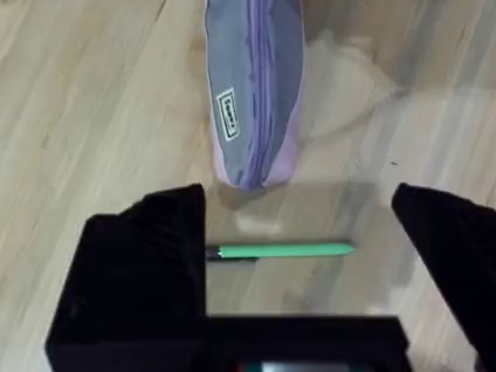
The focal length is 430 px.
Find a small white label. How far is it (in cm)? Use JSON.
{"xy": [229, 114], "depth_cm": 34.2}
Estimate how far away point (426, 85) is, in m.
0.380
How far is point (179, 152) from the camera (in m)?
0.405
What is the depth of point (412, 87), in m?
0.382
